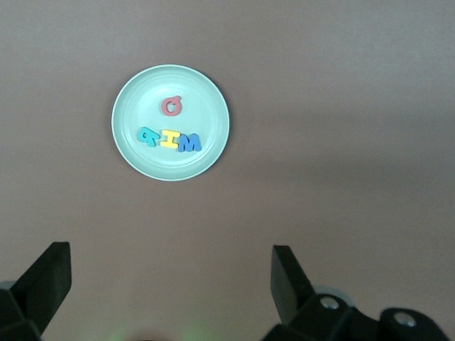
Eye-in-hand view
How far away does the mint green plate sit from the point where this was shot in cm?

59.4 cm.

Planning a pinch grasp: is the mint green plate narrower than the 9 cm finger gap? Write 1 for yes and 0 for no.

0

